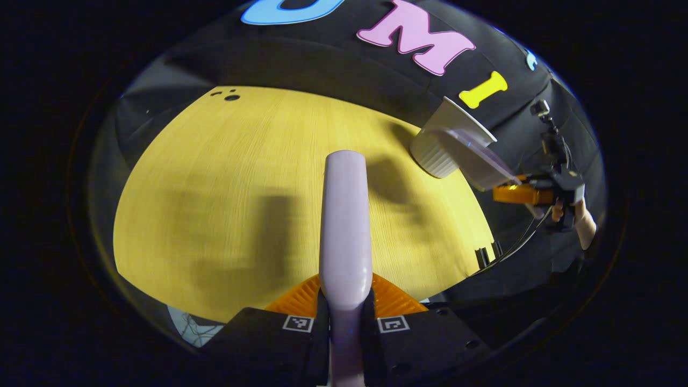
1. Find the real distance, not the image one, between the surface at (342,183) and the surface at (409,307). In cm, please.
~11.2cm
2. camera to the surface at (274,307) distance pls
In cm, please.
~7.9cm
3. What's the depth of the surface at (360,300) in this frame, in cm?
~8.9cm
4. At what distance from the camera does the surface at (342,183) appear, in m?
~0.134m
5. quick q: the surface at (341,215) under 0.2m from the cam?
yes
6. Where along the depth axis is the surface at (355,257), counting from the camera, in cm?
~10.3cm
